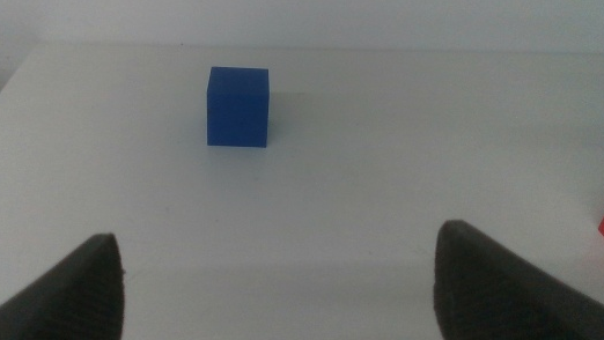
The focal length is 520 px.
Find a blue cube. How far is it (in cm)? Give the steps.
Pixel: (237, 85)
Endpoints: (236, 146), (239, 68)
Apparent span = √((239 − 236)² + (146 − 68)²) = 78 px
Actual span ≈ 6.6 cm
Depth = focal length × actual span ÷ apparent span = 520 × 6.6 ÷ 78 = 44.0 cm
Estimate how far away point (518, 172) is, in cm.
42.7
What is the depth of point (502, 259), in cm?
9.5
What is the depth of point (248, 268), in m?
0.33
